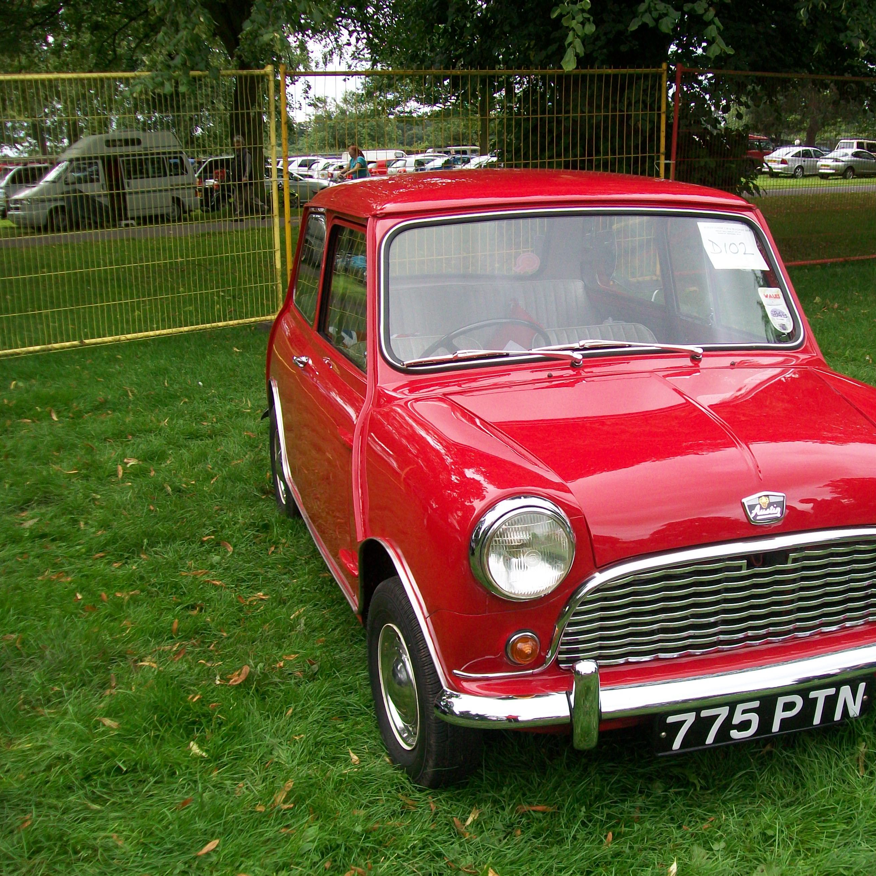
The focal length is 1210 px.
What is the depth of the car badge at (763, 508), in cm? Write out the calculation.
Endpoints: (742, 503), (785, 503)
True span ≈ 8.7 cm
Span in the image = 785 − 742 = 43 px
Depth = focal length × true span / span in the image = 1210 × 8.7 / 43 = 244.8 cm
